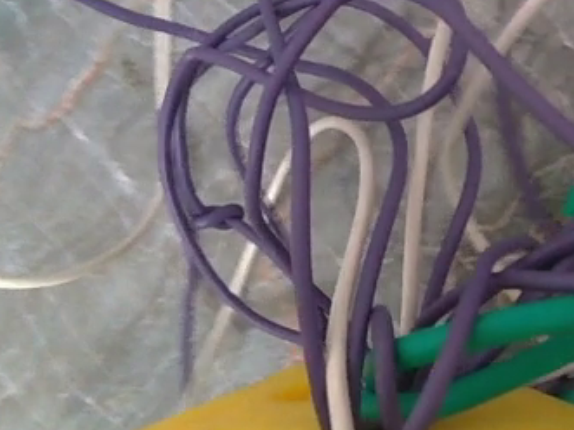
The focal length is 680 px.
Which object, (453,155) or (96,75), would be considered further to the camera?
(96,75)

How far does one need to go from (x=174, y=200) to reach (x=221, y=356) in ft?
0.115

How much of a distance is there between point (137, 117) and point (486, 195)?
0.247 ft

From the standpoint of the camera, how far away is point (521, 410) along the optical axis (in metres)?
0.075

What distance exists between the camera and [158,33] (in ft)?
0.462

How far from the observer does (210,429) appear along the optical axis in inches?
3.01

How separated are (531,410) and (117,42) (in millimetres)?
111

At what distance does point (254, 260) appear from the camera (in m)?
0.139

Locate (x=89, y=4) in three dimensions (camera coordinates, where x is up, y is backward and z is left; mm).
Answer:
(45, -148, 42)

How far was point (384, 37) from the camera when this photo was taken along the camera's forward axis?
118mm

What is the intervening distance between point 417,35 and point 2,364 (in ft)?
0.423

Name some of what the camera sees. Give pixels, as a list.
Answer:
- green strand (554, 325)

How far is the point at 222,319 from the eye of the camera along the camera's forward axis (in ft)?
0.478

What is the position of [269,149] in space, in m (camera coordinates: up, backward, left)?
(0.013, -0.131, 0.003)

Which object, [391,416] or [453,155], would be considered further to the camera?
[453,155]

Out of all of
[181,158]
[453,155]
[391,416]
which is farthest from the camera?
[181,158]

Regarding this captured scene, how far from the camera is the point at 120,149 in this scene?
151mm

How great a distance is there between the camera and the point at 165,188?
134 mm
